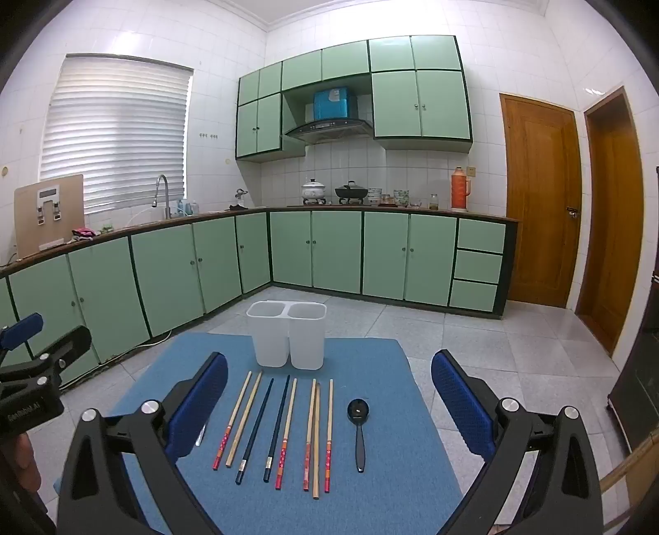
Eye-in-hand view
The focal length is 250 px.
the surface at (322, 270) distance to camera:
225cm
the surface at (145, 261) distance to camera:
127cm
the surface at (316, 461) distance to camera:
28cm
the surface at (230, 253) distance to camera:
194cm
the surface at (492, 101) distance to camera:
155cm
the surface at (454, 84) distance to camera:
134cm
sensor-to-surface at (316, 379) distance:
47cm
